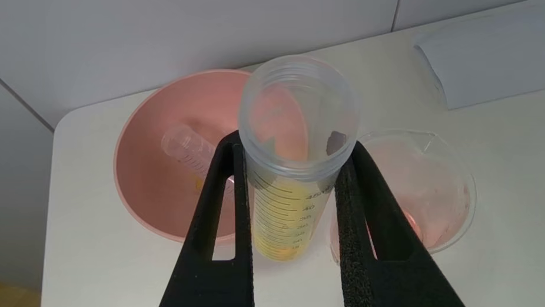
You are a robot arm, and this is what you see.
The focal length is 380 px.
Please tell me the depth of pixel (x=482, y=257) as seen from the camera. approx. 12.1 inches
Let me know the depth of the empty tube at (x=188, y=148). approx. 12.7 inches
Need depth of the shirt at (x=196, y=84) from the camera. shirt not visible
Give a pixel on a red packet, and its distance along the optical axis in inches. can't see any red packet
